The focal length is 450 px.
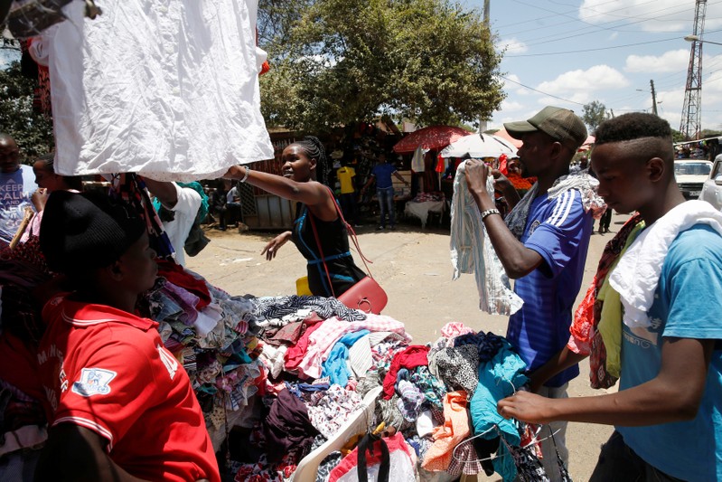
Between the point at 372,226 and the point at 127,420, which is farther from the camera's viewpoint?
the point at 372,226

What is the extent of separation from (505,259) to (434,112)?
11.1 metres

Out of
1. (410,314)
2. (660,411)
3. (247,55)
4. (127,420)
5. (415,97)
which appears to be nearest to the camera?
(127,420)

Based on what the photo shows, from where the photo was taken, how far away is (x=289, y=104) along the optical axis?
12.0 metres

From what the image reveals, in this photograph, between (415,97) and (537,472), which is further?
(415,97)

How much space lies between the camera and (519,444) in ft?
6.35

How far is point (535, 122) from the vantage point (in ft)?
6.95

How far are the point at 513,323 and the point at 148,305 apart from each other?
1637mm

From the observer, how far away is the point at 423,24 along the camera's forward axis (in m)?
11.7

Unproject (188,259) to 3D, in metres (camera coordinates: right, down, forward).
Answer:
(-3.75, 0.41, 9.71)

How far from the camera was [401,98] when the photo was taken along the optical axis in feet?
39.0

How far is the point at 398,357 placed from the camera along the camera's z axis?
2.30 meters

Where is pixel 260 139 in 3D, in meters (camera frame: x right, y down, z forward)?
(-0.40, -0.40, 1.78)

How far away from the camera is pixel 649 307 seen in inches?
53.7

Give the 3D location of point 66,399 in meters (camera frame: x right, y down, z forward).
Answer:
(-0.68, 0.36, 1.03)

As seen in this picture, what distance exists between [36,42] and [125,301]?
0.84m

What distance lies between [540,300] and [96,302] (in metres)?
1.76

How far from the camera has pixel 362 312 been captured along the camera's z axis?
2719mm

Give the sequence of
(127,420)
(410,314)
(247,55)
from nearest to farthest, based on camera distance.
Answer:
(127,420) → (247,55) → (410,314)

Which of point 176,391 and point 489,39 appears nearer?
point 176,391

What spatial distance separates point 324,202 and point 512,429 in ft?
5.92

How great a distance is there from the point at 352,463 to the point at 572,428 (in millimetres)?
2428

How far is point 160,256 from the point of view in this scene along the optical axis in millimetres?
2037
